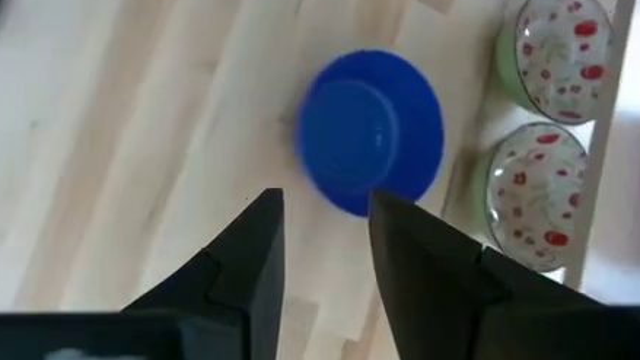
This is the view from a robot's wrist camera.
The sideways direction that takes the gripper toward the deep blue mini bowl @ column 371, row 126 is right.
The sideways direction that takes the gripper away from the floral mini bowl @ column 554, row 41 is left.
In image terms, the vertical direction the deep blue mini bowl @ column 371, row 126 must move to reach the floral mini bowl @ column 554, row 41 is up.
